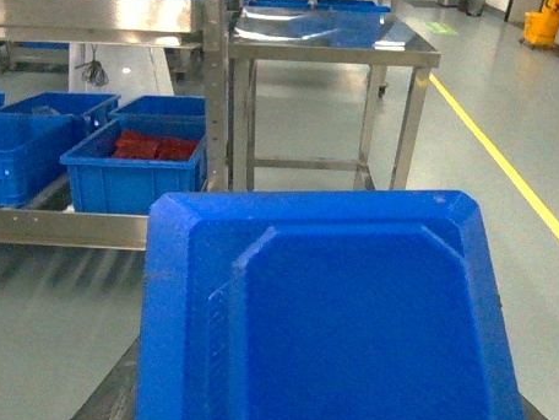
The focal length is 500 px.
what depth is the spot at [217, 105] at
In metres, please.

Around 1.265 m.

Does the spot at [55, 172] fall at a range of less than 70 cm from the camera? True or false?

false

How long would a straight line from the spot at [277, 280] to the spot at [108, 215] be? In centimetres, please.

About 131.6 cm apart.

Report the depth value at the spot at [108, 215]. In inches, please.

Roughly 51.1 in.

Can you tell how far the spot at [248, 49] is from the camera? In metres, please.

Close to 1.259 m.

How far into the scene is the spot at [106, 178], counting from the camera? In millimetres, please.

The spot at [106, 178] sits about 1287 mm away.

